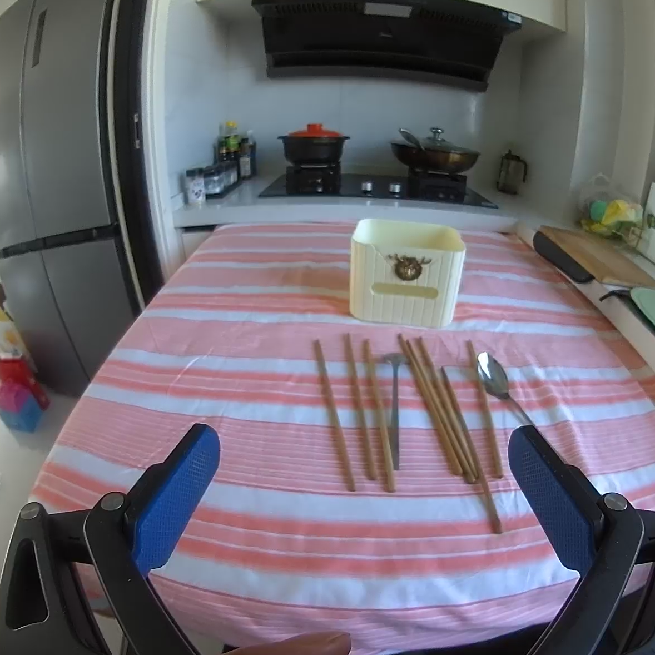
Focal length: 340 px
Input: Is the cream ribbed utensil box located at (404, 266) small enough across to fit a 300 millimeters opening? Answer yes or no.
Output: Yes
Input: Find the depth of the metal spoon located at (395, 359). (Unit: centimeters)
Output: Around 44.3 centimeters
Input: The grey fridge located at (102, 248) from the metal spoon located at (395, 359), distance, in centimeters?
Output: Around 98.9 centimeters
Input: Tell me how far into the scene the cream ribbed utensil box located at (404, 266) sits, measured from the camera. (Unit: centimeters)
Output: Around 46.4 centimeters
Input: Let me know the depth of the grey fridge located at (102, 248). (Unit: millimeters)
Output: Around 830 millimeters
